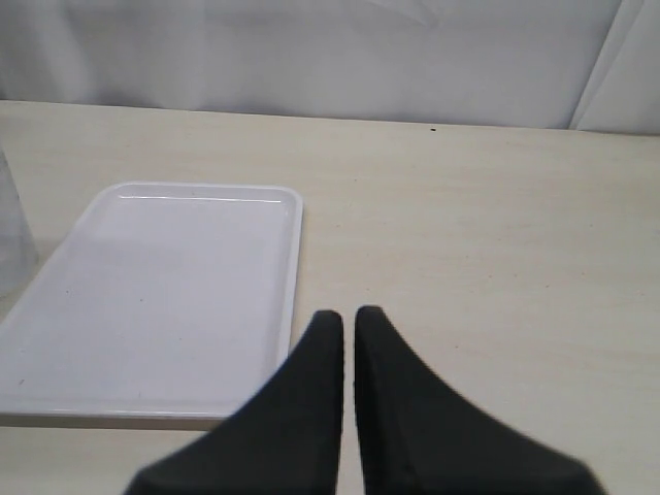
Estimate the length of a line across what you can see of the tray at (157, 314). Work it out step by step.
Physical size ≈ 20.7 cm
Opposite edges: (21, 297), (291, 304)
Apparent size = √((291 − 21)² + (304 − 297)²) = 270 px
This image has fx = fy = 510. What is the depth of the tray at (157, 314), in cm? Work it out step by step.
Distance from the camera = focal length × physical size ÷ apparent size = 510 × 20.7 ÷ 270 = 39.1 cm
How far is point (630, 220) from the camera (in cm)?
50.6
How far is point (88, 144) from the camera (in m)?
0.621
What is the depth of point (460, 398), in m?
0.077
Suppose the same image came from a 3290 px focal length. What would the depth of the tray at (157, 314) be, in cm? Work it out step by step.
Distance from the camera = focal length × physical size ÷ apparent size = 3290 × 20.7 ÷ 270 = 252.2 cm
